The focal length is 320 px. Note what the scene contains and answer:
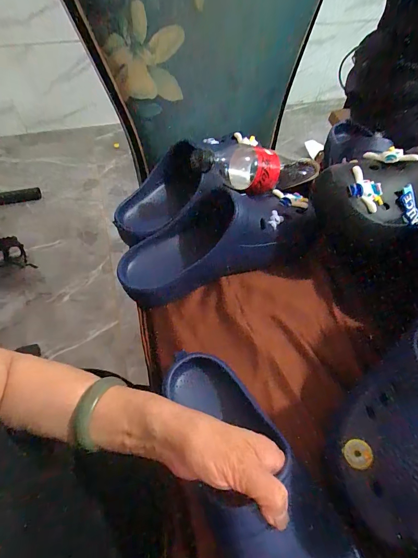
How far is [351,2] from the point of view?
1803 millimetres

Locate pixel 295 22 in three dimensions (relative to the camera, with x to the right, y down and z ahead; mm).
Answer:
(179, -529, 662)

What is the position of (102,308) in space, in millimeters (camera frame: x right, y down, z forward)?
(-373, 103, 1126)

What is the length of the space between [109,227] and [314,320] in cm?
113.2

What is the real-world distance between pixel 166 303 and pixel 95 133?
71.39 inches

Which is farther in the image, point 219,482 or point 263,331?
point 263,331

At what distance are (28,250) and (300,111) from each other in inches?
77.39

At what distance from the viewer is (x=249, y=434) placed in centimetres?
25.5

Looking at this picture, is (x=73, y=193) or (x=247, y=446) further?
(x=73, y=193)

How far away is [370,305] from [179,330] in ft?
0.85

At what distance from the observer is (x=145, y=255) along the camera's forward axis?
456 mm

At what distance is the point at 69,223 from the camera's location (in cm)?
144.4

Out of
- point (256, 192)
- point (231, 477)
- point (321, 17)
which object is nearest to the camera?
point (231, 477)

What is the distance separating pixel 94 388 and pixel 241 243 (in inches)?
9.82

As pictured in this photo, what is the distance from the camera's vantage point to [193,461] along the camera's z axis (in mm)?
238

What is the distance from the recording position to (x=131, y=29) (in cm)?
50.3

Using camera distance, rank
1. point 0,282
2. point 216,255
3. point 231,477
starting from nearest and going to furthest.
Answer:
point 231,477 < point 216,255 < point 0,282

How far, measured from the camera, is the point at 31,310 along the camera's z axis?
1.10m

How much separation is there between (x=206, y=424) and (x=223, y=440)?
0.72 inches

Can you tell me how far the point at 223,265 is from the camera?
44.7 cm

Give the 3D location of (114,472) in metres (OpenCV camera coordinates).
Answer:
(-0.096, 0.195, 0.325)

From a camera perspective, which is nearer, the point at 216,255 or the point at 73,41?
the point at 216,255

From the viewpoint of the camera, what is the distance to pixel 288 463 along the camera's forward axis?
0.25 meters
